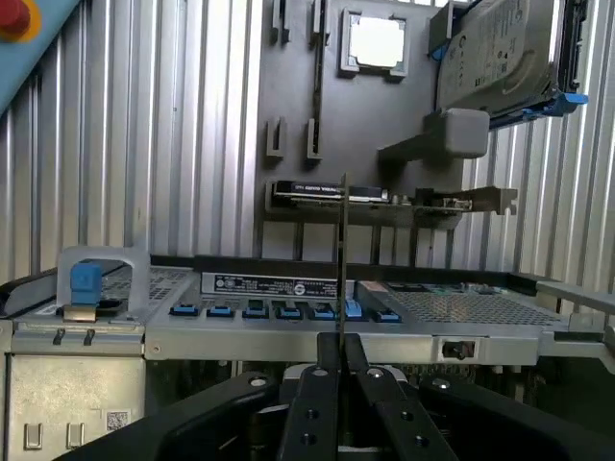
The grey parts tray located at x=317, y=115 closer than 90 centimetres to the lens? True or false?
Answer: true
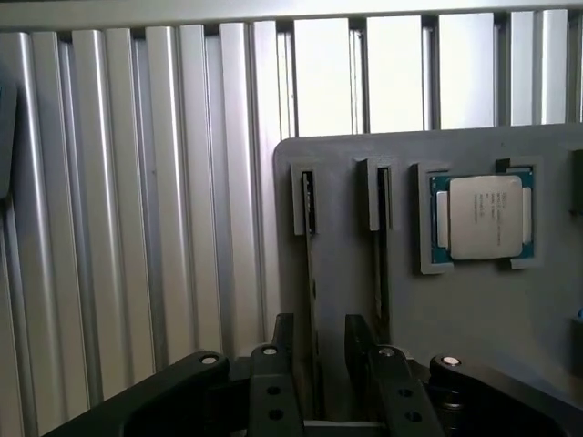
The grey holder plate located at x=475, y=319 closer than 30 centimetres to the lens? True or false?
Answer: true
